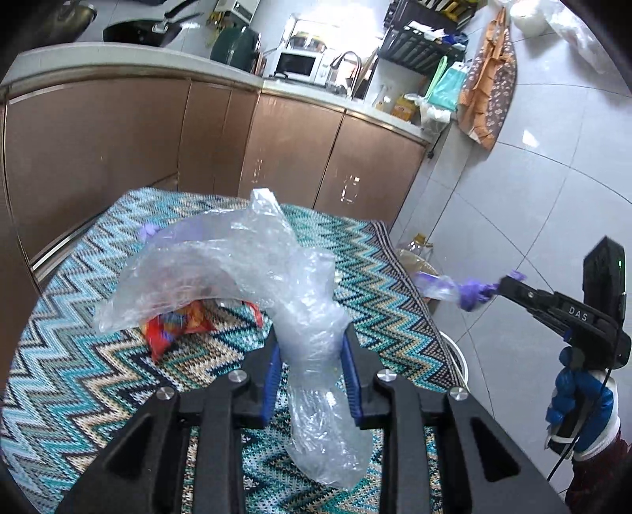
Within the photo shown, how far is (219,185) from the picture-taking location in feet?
3.400

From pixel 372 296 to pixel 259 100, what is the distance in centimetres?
116.3

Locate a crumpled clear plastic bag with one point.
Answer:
(253, 273)

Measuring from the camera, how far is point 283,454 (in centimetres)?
16.1

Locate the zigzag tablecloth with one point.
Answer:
(79, 376)

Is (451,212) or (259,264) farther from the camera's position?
(451,212)

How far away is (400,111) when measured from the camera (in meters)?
1.287

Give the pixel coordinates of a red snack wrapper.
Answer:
[174,326]

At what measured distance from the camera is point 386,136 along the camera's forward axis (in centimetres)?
104.3

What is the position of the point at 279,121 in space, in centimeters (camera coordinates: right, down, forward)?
(-17.0, -73.2, 107.4)

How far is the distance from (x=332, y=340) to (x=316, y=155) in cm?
121.0

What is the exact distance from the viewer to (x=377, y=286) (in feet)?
1.299

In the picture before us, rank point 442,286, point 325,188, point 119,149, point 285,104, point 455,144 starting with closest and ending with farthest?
1. point 442,286
2. point 119,149
3. point 455,144
4. point 285,104
5. point 325,188

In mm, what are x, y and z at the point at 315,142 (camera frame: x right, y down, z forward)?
(14, -624, 1116)

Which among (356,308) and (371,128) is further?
(371,128)

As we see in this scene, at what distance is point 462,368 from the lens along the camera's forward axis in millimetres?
565

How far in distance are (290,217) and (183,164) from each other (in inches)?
19.64

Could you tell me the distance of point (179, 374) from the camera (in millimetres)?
189

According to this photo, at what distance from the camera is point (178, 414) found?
5.8 centimetres

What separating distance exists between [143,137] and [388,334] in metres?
0.691
